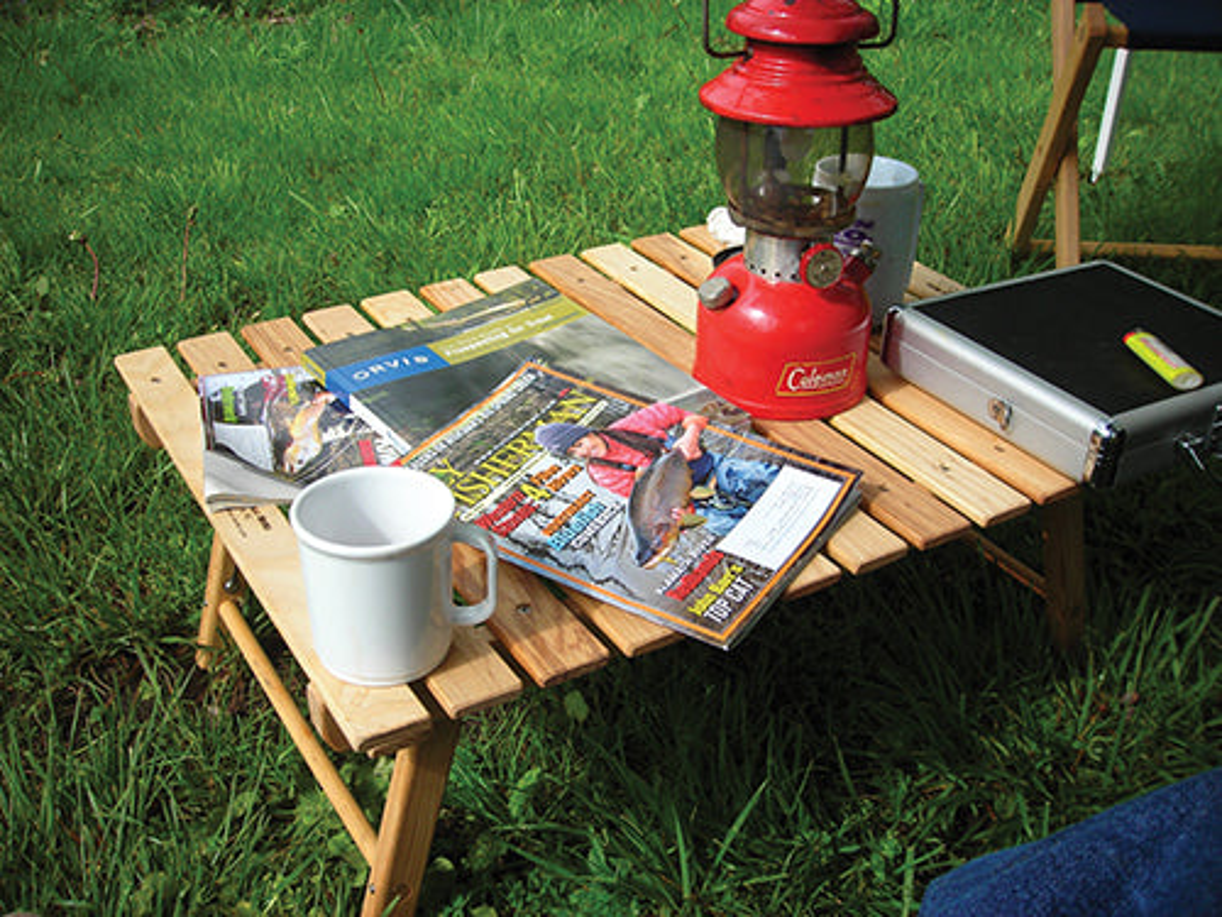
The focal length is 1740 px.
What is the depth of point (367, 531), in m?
0.92
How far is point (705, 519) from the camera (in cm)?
100.6
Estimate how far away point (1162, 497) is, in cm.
140.5
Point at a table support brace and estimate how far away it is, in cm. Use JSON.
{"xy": [299, 729], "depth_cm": 109.5}
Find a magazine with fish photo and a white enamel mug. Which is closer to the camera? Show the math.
Magazine with fish photo: pixel (636, 500), depth ≈ 101.2 cm
White enamel mug: pixel (384, 570), depth ≈ 85.8 cm
Comparison: 85.8 < 101.2
Closer: white enamel mug
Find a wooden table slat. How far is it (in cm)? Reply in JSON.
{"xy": [969, 436], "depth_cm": 109.1}
